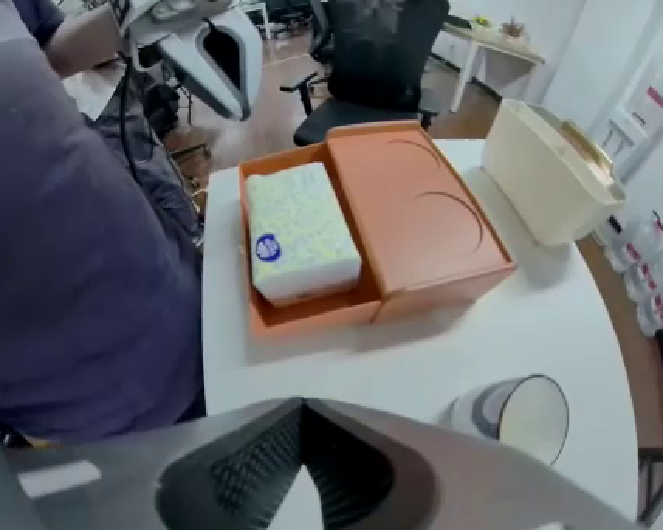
the spot at pixel <274, 316> depth from viewpoint: 9.2 inches
the spot at pixel <487, 109> depth: 74.8 inches
measured depth of the spot at pixel <288, 202>: 8.3 inches
the spot at pixel <282, 248> distance to camera: 7.3 inches
